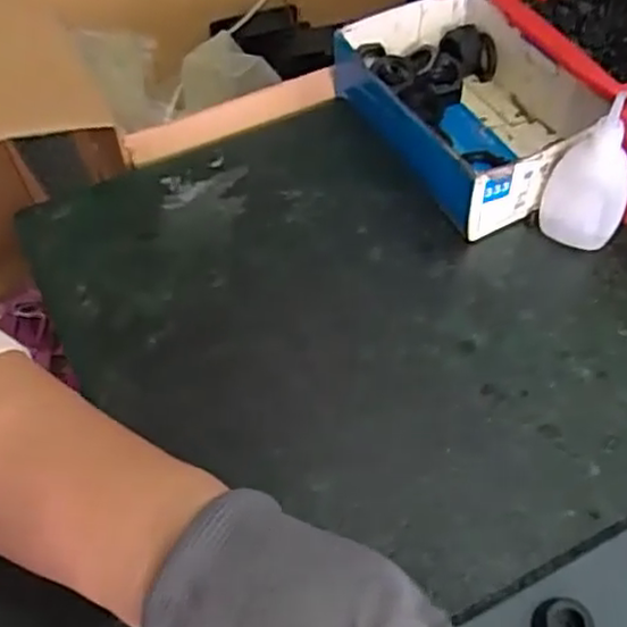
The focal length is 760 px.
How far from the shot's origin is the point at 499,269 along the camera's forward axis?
44.3cm

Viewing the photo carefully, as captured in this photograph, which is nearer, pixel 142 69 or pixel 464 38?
pixel 464 38

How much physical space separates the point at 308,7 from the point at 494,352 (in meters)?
0.545

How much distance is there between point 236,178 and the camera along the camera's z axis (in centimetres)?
48.9

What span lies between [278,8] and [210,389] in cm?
50.4

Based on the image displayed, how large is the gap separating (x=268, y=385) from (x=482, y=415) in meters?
0.112

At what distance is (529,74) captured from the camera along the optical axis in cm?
51.0

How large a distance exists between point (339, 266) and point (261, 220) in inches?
2.37

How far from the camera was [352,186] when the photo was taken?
0.482 metres

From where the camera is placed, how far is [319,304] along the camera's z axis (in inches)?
16.81

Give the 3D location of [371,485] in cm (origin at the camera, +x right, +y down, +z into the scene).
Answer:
(2.8, 8.3, 35.5)

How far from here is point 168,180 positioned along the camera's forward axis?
488 mm

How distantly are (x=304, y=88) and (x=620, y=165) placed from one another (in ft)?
0.724

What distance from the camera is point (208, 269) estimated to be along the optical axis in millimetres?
445

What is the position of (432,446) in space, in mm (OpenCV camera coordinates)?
(60, 67, 372)

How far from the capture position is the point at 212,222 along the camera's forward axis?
0.472 metres

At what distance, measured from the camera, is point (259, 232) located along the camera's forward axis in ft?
1.521

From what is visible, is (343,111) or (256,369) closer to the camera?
(256,369)

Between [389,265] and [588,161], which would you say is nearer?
[588,161]

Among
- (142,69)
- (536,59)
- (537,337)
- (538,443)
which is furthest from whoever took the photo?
(142,69)

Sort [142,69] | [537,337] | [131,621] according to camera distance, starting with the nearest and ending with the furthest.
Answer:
1. [131,621]
2. [537,337]
3. [142,69]

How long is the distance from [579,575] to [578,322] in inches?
5.88

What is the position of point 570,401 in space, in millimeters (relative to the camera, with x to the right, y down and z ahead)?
(135, 46, 388)
